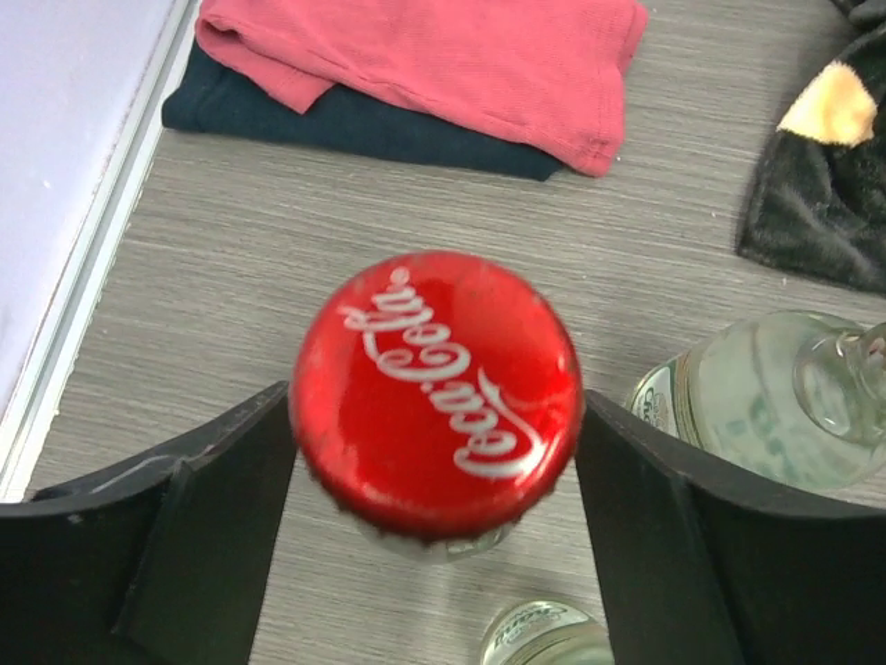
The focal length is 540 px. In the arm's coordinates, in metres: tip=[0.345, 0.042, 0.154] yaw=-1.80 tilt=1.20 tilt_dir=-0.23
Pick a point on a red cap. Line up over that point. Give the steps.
Red cap: at (438, 401)
Going straight down, the gripper lands at: (435, 396)
Offset right in the image ≈ 0.001 m
Offset up in the image ≈ -0.008 m
Image right, in the arm's axes = (cos(yaw), sin(yaw)) = (cos(-1.80), sin(-1.80)) = (-0.227, -0.974)
Image up, in the arm's axes = (-sin(yaw), cos(yaw)) = (0.974, -0.227)
Move = offset right × image right + offset up × image up = 0.001 × (-0.227, -0.974) + (-0.008) × (0.974, -0.227) = (-0.008, 0.001) m
Target = tip + move = (0.345, 0.042) + (-0.008, 0.001) = (0.337, 0.043) m
Length of the move = √((-0.008)² + 0.001²) = 0.008 m
Lined up before moving (within 0.02 m)? 0.008 < 0.02, so yes
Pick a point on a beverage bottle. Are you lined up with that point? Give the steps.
Beverage bottle: at (780, 395)
Going straight down, the gripper lands at: (435, 396)
Offset right in the image ≈ 0.106 m
Offset up in the image ≈ 0.004 m
Image right, in the arm's axes = (cos(yaw), sin(yaw)) = (cos(-1.80), sin(-1.80)) = (-0.227, -0.974)
Image up, in the arm's axes = (-sin(yaw), cos(yaw)) = (0.974, -0.227)
Move = offset right × image right + offset up × image up = 0.106 × (-0.227, -0.974) + 0.004 × (0.974, -0.227) = (-0.020, -0.104) m
Target = tip + move = (0.345, 0.042) + (-0.020, -0.104) = (0.325, -0.062) m
Length of the move = √((-0.020)² + (-0.104)²) = 0.106 m
Lined up (within 0.02 m)? 0.106 ≥ 0.02, so no
